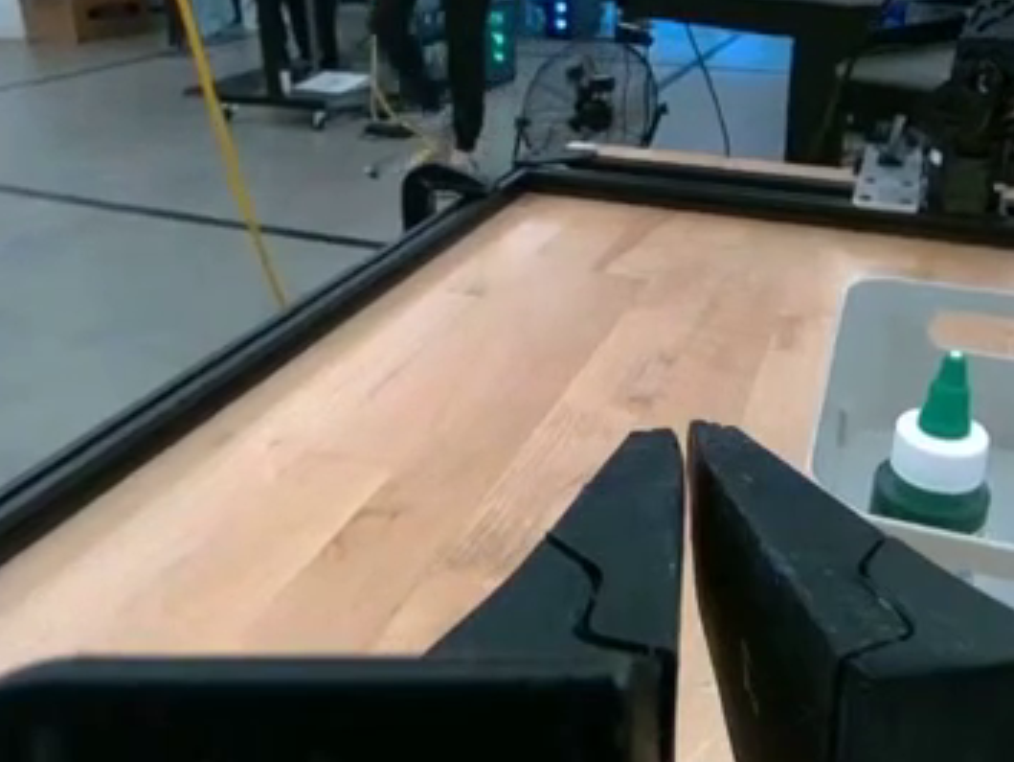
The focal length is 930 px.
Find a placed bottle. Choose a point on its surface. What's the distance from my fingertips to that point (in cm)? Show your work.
Where the fingertips would meet: at (676, 447), depth: about 11.0 cm
Placed bottle: at (932, 490), depth: about 28.0 cm
Forward = object depth - fingertip depth = 28.0 - 11.0 = 17.0 cm
Right of the fingertips: about 9.3 cm
Down from the fingertips: about 4.3 cm
Total distance = sqrt(forward^2 + right^2 + down^2) = sqrt(17.0^2 + 9.3^2 + 4.3^2) = 19.8 cm
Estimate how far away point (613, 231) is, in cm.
73.1
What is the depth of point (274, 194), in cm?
328.8
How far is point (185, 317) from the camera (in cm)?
238.1
